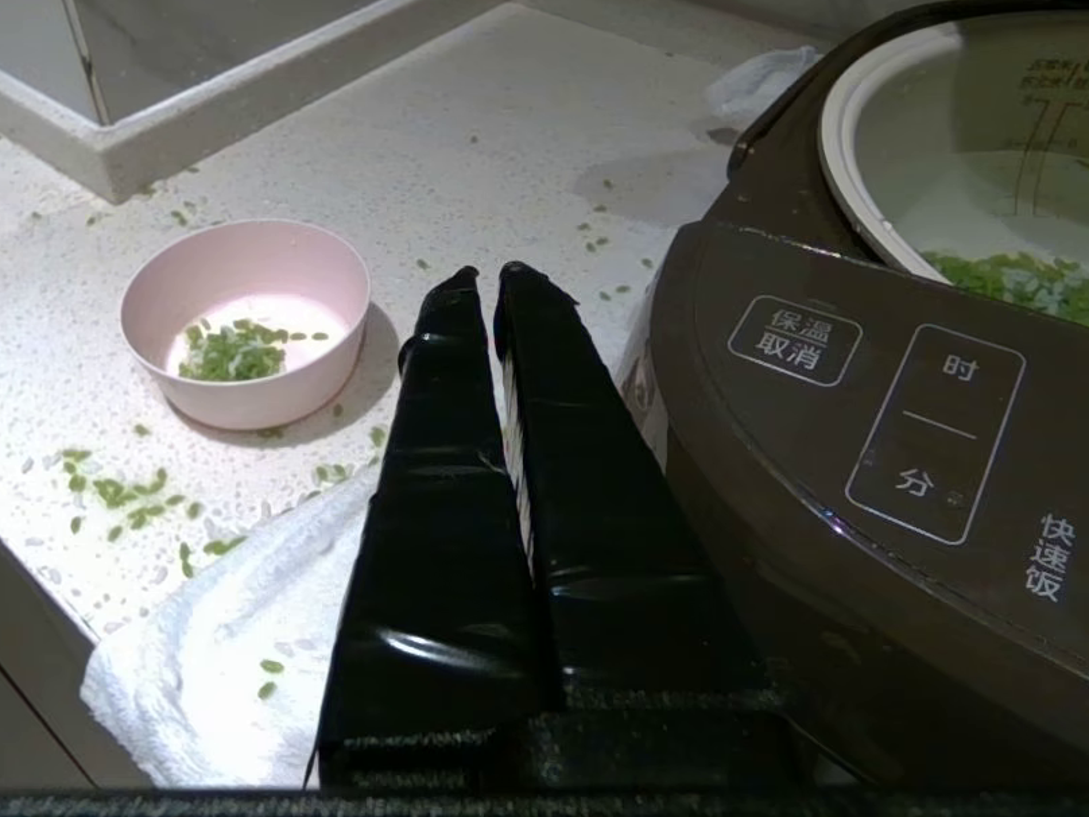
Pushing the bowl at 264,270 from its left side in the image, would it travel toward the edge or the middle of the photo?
the middle
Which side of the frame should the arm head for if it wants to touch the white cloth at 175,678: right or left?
left
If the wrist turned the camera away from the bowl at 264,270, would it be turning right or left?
right
